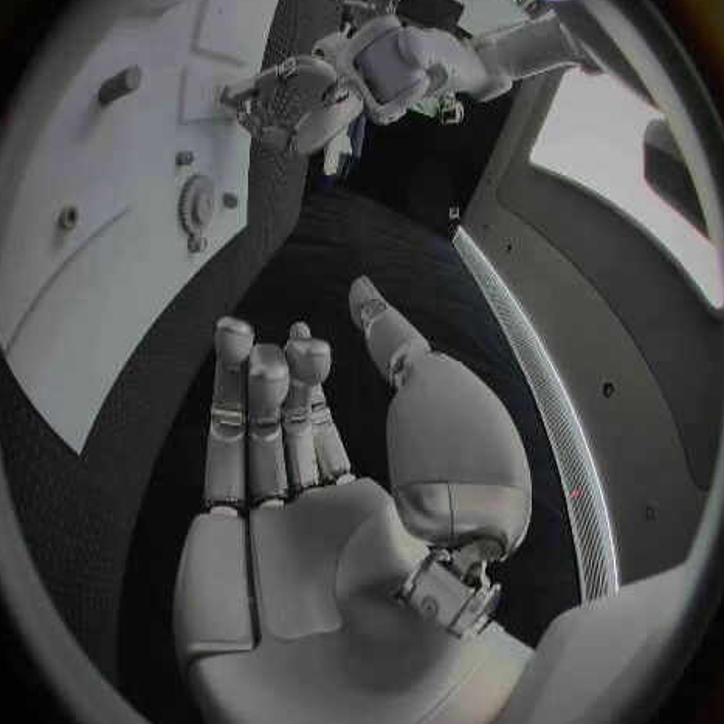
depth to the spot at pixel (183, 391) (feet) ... 0.9
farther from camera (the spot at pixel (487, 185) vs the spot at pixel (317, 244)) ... spot at pixel (487, 185)
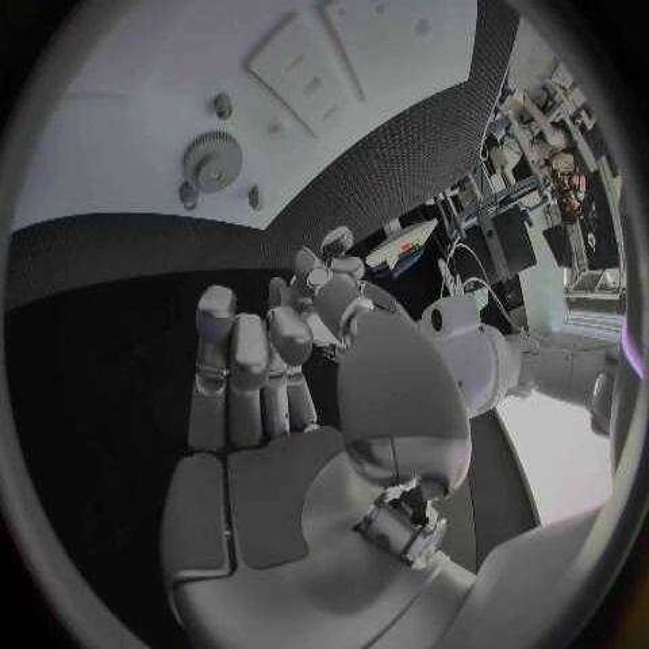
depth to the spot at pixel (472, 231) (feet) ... 3.0
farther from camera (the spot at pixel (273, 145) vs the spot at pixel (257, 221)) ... spot at pixel (257, 221)
